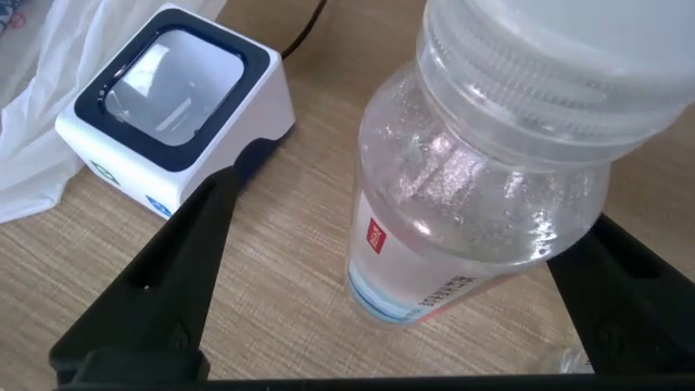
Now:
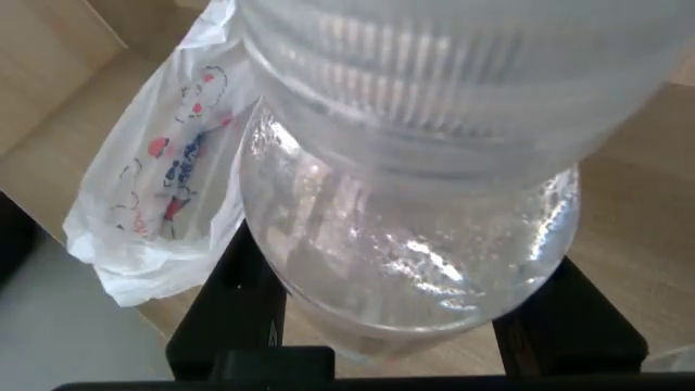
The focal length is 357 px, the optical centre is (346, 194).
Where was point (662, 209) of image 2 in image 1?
[635, 155]
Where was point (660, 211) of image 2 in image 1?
[633, 157]
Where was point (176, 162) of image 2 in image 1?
out of view
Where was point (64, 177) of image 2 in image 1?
out of view
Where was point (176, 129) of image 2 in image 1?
out of view
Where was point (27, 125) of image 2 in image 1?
out of view
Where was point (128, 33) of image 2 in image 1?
out of view
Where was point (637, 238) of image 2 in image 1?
[611, 184]
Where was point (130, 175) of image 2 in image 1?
out of view
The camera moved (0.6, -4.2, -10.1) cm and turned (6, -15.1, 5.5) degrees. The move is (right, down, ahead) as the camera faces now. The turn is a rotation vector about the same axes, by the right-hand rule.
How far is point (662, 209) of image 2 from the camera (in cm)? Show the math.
In image 1: (635, 155)
Lens distortion: small
With the camera's turn undone = (635, 155) rotated by (-6, 15.1, -5.5) degrees = (827, 145)
Parallax in x = 827 − 662 = 165 px
Pixels from centre = 827 − 346 = 481 px
Depth = (focal length × move right − pixels from centre × move ahead) ÷ parallax = (357 × 0.6 − 481 × (-10.1)) ÷ 165 = (214.2 − (-4858.1)) ÷ 165 = 5072.3 ÷ 165 = 30.7 cm
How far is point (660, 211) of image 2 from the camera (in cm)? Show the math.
In image 1: (633, 157)
Lens distortion: small
With the camera's turn undone = (633, 157) rotated by (-6, 15.1, -5.5) degrees = (825, 148)
Parallax in x = 825 − 660 = 165 px
Pixels from centre = 825 − 346 = 479 px
Depth = (focal length × move right − pixels from centre × move ahead) ÷ parallax = (357 × 0.6 − 479 × (-10.1)) ÷ 165 = (214.2 − (-4837.9)) ÷ 165 = 5052.1 ÷ 165 = 30.6 cm
